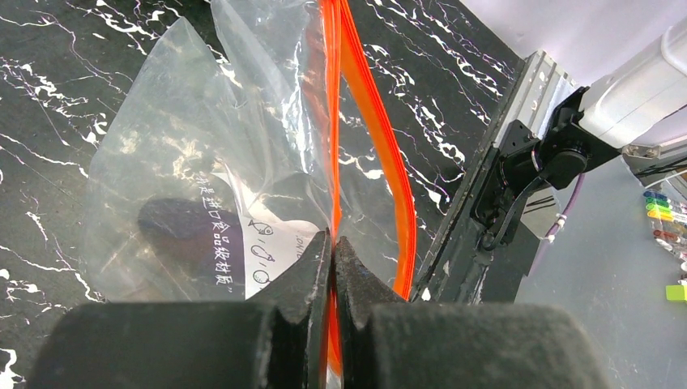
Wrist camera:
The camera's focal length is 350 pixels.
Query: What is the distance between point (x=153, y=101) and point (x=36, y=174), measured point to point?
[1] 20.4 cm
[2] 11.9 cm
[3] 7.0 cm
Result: 2
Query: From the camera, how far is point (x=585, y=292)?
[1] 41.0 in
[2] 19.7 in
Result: 2
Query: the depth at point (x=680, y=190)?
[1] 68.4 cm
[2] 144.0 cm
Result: 1
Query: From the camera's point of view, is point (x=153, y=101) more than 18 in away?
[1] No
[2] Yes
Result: 1
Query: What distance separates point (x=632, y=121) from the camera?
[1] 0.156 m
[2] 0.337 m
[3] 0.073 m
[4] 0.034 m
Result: 2
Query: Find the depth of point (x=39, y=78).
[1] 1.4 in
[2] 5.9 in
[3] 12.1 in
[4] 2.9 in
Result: 3
